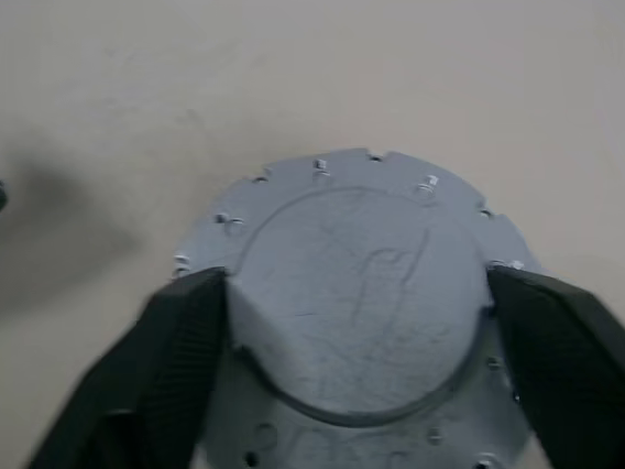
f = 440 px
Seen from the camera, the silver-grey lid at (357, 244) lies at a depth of 10.0 cm.
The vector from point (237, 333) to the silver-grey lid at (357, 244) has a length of 3.3 cm.
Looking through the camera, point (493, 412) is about 8.5 cm away.
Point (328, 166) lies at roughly 11.6 cm from the camera.
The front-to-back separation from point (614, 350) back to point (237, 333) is 3.0 cm.
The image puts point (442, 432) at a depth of 8.3 cm.
